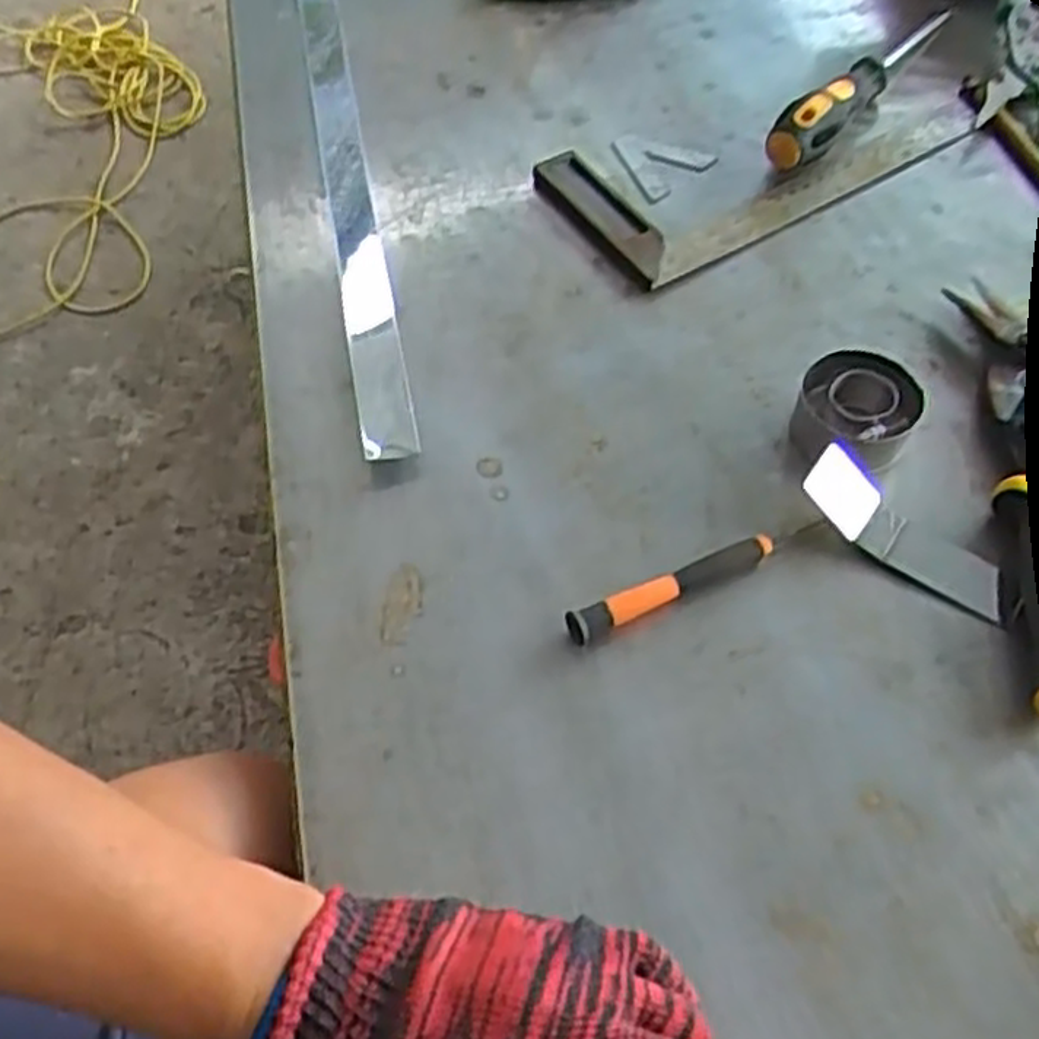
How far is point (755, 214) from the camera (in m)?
0.621
